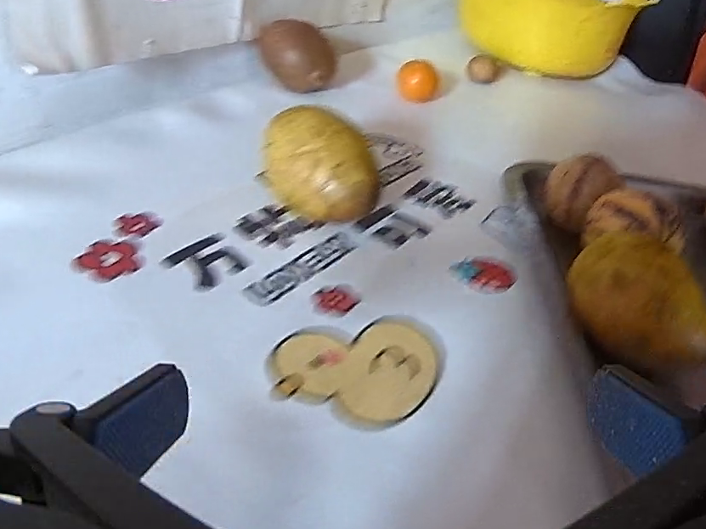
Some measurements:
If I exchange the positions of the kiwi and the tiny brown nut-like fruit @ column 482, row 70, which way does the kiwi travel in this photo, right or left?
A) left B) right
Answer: B
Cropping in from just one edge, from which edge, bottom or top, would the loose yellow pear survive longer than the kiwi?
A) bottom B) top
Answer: B
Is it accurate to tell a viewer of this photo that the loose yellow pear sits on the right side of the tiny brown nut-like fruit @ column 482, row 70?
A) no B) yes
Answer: A
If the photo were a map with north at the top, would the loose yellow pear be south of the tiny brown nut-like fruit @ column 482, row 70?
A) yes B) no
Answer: A
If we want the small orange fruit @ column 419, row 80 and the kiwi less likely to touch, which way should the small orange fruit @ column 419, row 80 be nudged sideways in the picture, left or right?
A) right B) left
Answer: A
